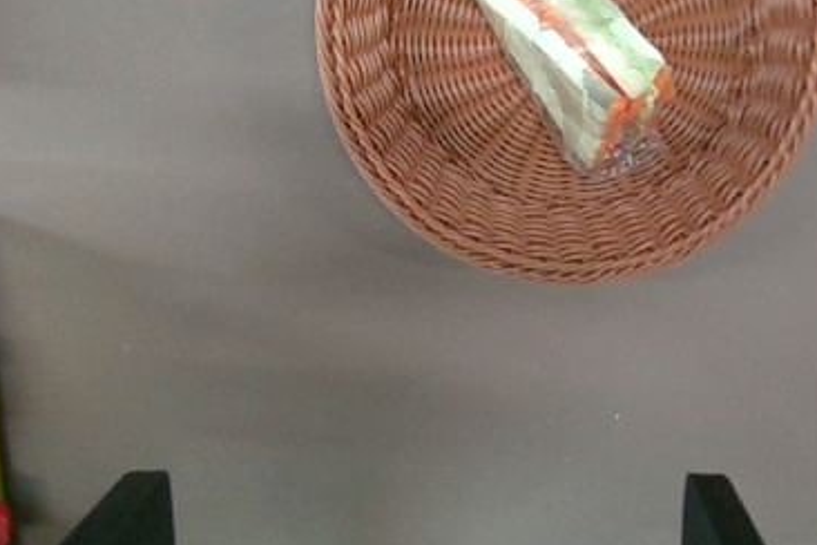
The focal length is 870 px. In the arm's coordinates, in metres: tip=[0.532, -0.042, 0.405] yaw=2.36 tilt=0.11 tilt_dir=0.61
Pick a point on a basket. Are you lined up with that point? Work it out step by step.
Basket: at (427, 141)
Spot straight below the gripper: (488, 123)
Offset right in the image ≈ -0.038 m
Offset up in the image ≈ -0.013 m
Image right, in the arm's axes = (cos(yaw), sin(yaw)) = (cos(2.36), sin(2.36)) = (-0.710, 0.704)
Image up, in the arm's axes = (-sin(yaw), cos(yaw)) = (-0.704, -0.710)
Move = offset right · image right + offset up · image up = -0.038 · (-0.710, 0.704) + (-0.013) · (-0.704, -0.710) = (0.036, -0.018) m
Target = tip + move = (0.532, -0.042) + (0.036, -0.018) = (0.568, -0.060) m
Length of the move = √(0.036² + (-0.018)²) = 0.040 m
Lined up (within 0.02 m)? 0.040 ≥ 0.02, so no
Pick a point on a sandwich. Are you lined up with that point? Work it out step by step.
Sandwich: at (568, 45)
Spot straight below the gripper: (488, 123)
Offset right in the image ≈ 0.043 m
Offset up in the image ≈ 0.056 m
Image right, in the arm's axes = (cos(yaw), sin(yaw)) = (cos(2.36), sin(2.36)) = (-0.710, 0.704)
Image up, in the arm's axes = (-sin(yaw), cos(yaw)) = (-0.704, -0.710)
Move = offset right · image right + offset up · image up = 0.043 · (-0.710, 0.704) + 0.056 · (-0.704, -0.710) = (-0.070, -0.009) m
Target = tip + move = (0.532, -0.042) + (-0.070, -0.009) = (0.462, -0.051) m
Length of the move = √((-0.070)² + (-0.009)²) = 0.071 m
Lined up (within 0.02 m)? 0.071 ≥ 0.02, so no
